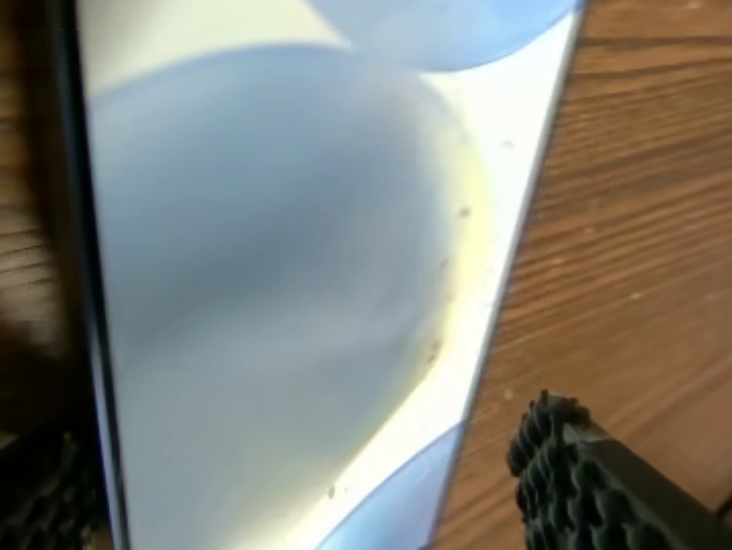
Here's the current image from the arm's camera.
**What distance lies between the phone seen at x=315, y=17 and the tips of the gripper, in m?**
0.06 m

